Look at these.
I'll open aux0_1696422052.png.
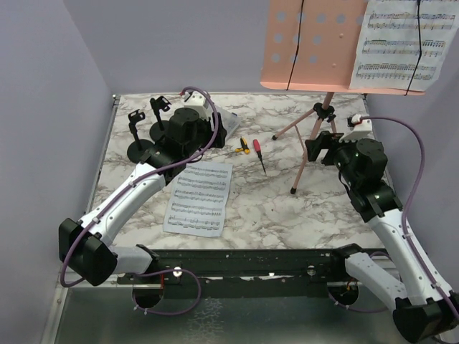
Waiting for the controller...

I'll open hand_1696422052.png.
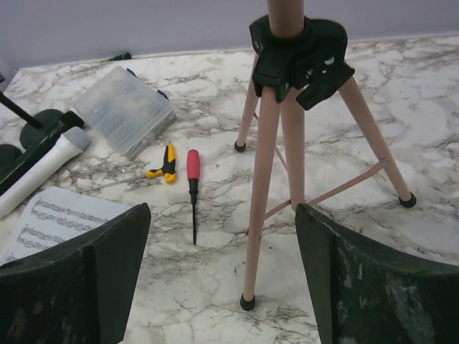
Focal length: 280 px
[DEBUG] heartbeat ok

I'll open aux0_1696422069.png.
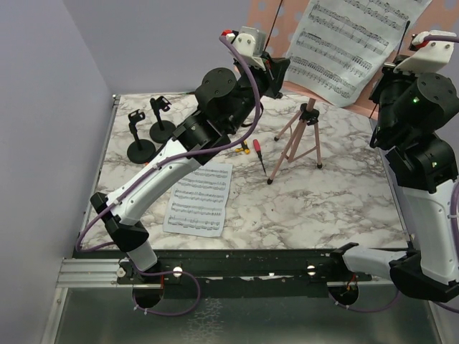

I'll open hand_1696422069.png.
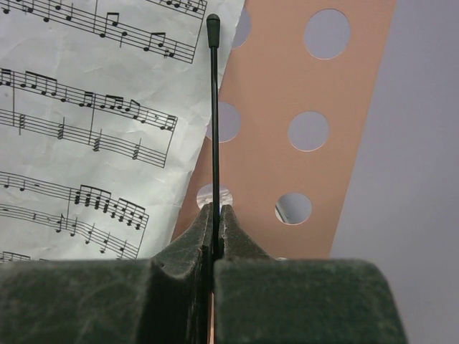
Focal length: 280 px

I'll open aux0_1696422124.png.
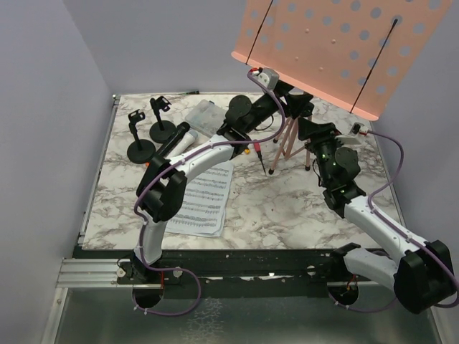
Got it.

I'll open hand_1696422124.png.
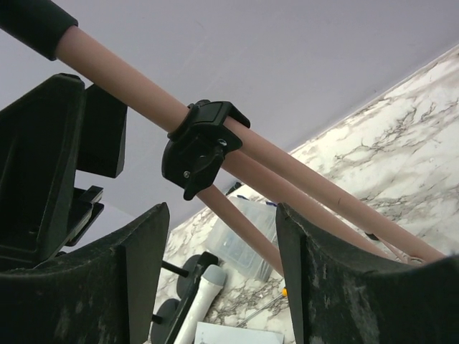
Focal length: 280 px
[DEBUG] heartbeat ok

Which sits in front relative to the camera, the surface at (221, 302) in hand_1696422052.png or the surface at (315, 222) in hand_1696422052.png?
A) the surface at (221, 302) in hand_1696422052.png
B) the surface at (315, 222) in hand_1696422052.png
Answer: B
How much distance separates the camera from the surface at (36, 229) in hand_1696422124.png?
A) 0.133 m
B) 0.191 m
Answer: A
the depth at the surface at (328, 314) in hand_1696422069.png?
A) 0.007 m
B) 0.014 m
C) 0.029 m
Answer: C
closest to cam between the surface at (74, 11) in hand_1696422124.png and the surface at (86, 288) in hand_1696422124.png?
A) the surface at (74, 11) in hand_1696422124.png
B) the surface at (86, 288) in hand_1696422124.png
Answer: B
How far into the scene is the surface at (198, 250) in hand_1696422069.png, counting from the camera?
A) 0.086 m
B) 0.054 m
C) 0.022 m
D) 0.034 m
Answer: A
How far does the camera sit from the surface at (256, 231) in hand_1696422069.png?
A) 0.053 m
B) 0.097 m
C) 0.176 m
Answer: C
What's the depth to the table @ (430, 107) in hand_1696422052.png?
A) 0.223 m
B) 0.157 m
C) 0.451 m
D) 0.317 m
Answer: C
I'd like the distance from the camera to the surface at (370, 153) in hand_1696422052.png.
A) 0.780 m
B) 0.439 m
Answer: B
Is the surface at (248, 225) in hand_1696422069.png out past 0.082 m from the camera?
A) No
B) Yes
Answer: B
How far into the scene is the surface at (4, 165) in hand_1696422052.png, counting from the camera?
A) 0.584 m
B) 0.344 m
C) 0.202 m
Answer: A
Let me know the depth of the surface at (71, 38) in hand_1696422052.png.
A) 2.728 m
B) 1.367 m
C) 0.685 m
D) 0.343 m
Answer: C
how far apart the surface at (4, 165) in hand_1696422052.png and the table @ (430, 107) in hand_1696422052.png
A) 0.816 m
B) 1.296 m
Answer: A
